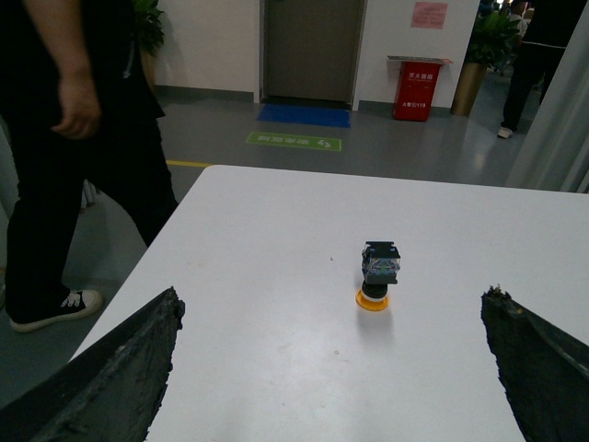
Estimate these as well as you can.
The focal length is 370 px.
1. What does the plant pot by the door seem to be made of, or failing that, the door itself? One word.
Wood
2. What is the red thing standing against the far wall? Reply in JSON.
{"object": "red box with white writing"}
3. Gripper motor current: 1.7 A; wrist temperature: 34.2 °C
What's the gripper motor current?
It's 1.7 A.
4. Which is more close to camera, pixel [562, 364] or pixel [549, 306]?
pixel [562, 364]
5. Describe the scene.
A white table with a small dark object on an orange base stands in an indoor space with a grey floor. Two dark gripper fingers show at the lower edges, and a person in black is walking past on the left. Behind the table are a door, potted plants, a red box and part of another person.
6. need distance pixel [549, 306] to the spot near [377, 274]
Round it.
0.23 meters
7. How far apart, point to point, are pixel [237, 317] and pixel [512, 267]? Round it.
0.39 meters
